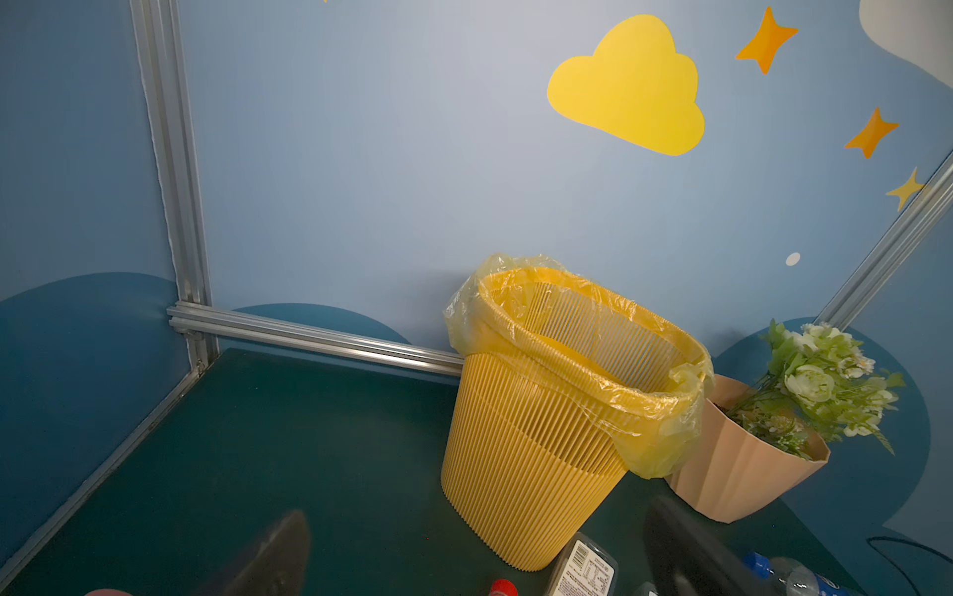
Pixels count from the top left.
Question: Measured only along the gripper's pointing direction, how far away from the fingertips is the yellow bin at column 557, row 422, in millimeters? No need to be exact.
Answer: 189

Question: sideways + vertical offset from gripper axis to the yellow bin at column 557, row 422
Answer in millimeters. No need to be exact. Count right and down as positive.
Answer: (88, 135)

